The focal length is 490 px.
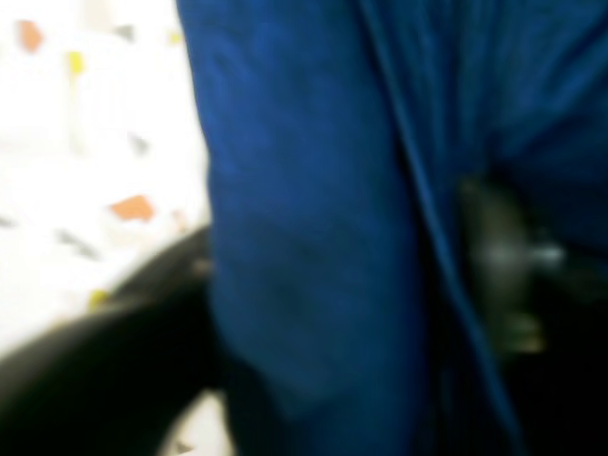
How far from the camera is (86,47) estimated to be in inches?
5.11

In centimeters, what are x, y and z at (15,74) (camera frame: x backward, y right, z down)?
(-13.8, -7.3, -3.9)

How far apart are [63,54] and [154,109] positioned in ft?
0.09

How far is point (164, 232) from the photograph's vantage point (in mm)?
138

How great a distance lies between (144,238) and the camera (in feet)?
0.46

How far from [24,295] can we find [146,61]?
0.08m

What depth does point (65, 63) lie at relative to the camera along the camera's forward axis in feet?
0.43

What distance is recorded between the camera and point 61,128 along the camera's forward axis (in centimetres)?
13.8

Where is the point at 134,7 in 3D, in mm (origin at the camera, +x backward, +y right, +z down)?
(-123, -39, -52)

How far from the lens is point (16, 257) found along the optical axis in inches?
6.12

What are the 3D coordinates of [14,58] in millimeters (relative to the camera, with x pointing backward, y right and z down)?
(-136, -73, -43)

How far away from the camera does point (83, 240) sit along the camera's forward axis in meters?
0.15

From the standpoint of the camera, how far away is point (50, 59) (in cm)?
13.4

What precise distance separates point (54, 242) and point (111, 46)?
0.190 feet

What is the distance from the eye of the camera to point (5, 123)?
0.469 feet
